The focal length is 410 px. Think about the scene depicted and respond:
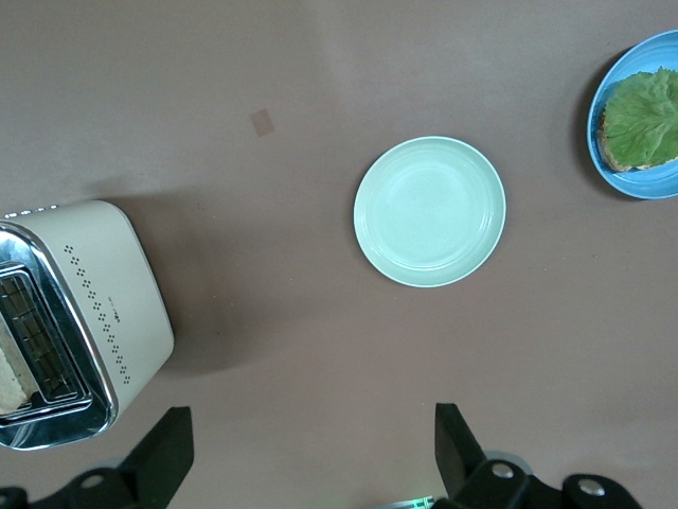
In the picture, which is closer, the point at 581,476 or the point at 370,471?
the point at 581,476

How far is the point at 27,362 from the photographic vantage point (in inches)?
16.68

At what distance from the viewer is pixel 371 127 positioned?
1.737ft

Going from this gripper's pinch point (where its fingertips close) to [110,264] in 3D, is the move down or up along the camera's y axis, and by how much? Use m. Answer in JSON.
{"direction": "up", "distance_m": 0.056}

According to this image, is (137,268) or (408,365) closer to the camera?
(137,268)

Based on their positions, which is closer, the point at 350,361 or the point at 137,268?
the point at 137,268

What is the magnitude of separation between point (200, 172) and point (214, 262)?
125 millimetres

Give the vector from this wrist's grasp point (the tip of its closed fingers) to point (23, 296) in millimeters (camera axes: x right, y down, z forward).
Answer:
(-307, -25, 241)

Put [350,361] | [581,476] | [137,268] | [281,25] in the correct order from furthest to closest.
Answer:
[350,361] > [137,268] > [281,25] > [581,476]

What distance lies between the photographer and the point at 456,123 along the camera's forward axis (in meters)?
0.527

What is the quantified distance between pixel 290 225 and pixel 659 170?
49.0 cm

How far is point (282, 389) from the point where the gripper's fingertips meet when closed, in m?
0.496

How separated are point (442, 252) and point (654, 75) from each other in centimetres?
33.0

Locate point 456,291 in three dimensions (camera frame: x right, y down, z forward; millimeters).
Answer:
(163, 46, 588)

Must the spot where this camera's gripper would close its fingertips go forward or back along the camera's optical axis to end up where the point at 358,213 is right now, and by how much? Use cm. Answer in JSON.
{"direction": "forward", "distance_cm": 37.8}

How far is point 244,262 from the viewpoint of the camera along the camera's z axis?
579 mm

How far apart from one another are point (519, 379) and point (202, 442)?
51.1 cm

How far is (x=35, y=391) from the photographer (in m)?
0.432

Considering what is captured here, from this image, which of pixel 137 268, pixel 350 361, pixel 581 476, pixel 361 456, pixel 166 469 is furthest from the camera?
pixel 361 456

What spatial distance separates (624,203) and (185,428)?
614 mm

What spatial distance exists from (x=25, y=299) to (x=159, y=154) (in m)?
0.235

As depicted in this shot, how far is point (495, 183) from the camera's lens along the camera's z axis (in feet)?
1.742

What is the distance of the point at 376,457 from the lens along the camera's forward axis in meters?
0.665

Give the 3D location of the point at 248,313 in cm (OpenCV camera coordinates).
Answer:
(-13.7, 7.9, 60.0)

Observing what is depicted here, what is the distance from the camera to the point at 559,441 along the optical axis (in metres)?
0.654

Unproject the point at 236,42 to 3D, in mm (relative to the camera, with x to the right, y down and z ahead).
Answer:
(-130, -266, 503)

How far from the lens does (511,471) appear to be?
0.103 m
